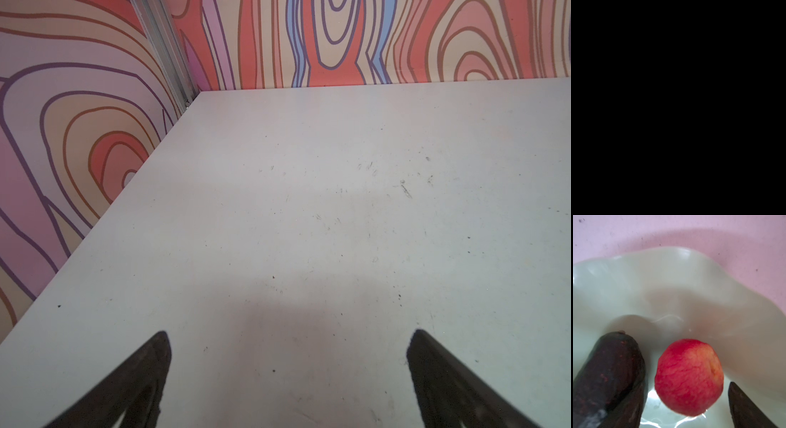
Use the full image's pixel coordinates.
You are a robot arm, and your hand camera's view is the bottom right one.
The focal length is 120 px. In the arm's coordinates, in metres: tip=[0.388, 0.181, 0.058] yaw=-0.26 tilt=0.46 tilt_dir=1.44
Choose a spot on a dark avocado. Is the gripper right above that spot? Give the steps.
Dark avocado: at (607, 373)
Going straight down, the gripper lands at: (685, 388)
Gap right in the image: about -0.055 m
Gap up in the image: about 0.015 m
Image right, in the arm's axes = (cos(yaw), sin(yaw)) = (cos(-0.26), sin(-0.26)) = (0.966, -0.257)
Image up, in the arm's axes = (-sin(yaw), cos(yaw)) = (0.257, 0.966)
Move = gap right * image right + gap up * image up = -0.055 * (0.966, -0.257) + 0.015 * (0.257, 0.966) = (-0.049, 0.029) m
New position = tip + move = (0.388, 0.181) + (-0.049, 0.029) = (0.339, 0.210) m
Distance to move = sqrt((-0.049)^2 + 0.029^2) = 0.057 m
Lined up (within 0.02 m)? 0.057 >= 0.02, so no
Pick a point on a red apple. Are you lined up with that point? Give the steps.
Red apple: at (689, 377)
Going straight down, the gripper lands at: (685, 388)
Gap right in the image: about 0.002 m
Gap up in the image: about 0.015 m
Image right, in the arm's axes = (cos(yaw), sin(yaw)) = (cos(-0.26), sin(-0.26)) = (0.966, -0.257)
Image up, in the arm's axes = (-sin(yaw), cos(yaw)) = (0.257, 0.966)
Move = gap right * image right + gap up * image up = 0.002 * (0.966, -0.257) + 0.015 * (0.257, 0.966) = (0.006, 0.014) m
New position = tip + move = (0.388, 0.181) + (0.006, 0.014) = (0.394, 0.195) m
Distance to move = sqrt(0.006^2 + 0.014^2) = 0.015 m
Lined up (within 0.02 m)? 0.015 < 0.02, so yes
